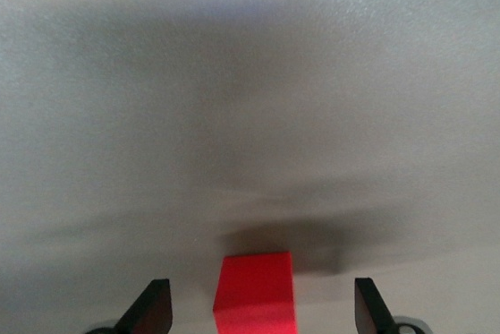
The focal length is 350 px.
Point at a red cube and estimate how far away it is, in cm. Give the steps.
Location: (257, 319)
Opposite edges: (213, 312), (294, 305)
Size in the image = sqrt((294 - 213)^2 + (312 - 305)^2) = 81 px
True size: about 3.5 cm
Distance from the camera = focal length * true size / size in the image = 350 * 3.5 / 81 = 15.1 cm
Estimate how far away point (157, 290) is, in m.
0.139
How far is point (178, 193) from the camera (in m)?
0.164
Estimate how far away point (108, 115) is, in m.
0.148
